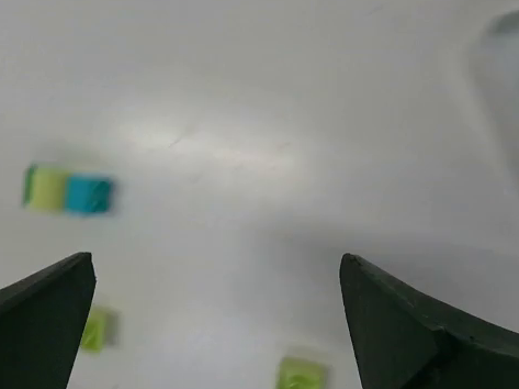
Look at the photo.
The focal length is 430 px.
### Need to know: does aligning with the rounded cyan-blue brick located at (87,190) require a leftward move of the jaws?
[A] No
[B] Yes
B

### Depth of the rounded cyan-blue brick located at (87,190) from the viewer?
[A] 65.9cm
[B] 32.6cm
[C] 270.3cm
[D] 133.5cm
B

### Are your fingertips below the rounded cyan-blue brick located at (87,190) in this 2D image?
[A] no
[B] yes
B

